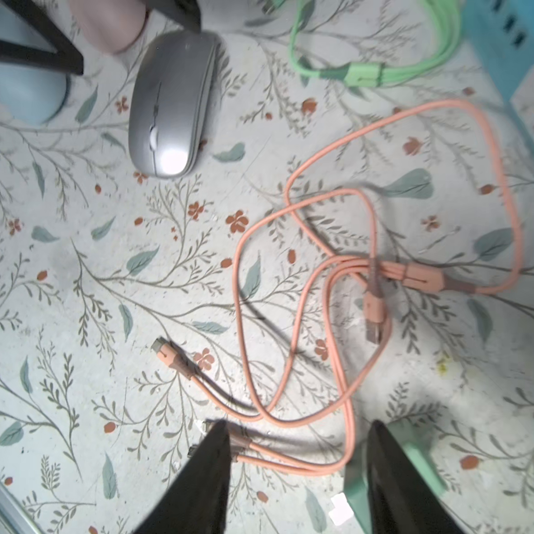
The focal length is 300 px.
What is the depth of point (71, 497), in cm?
23.2
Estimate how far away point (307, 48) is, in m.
0.23
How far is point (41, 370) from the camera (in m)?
0.25
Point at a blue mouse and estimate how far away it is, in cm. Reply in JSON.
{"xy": [30, 89], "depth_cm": 25.2}
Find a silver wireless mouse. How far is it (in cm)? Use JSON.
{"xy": [175, 76], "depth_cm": 22.6}
